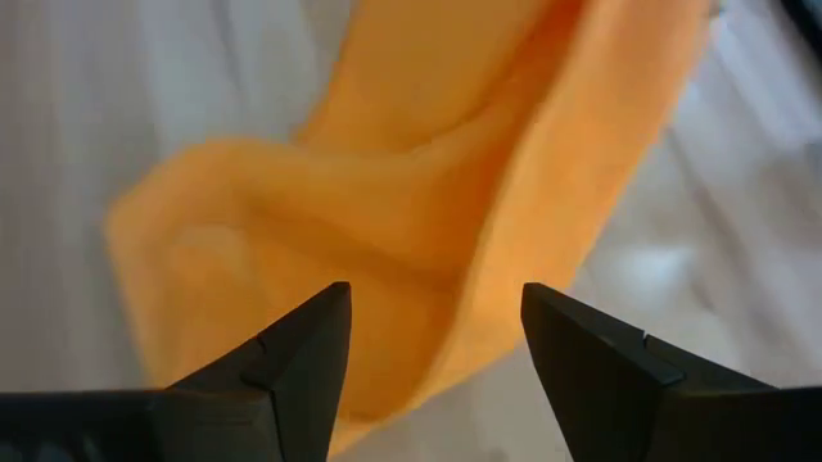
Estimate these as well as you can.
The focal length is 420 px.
Query: Quick check: fingertips to the orange towel seen at (x=434, y=196), along the approach axis, how far?
Result: 0.104 metres
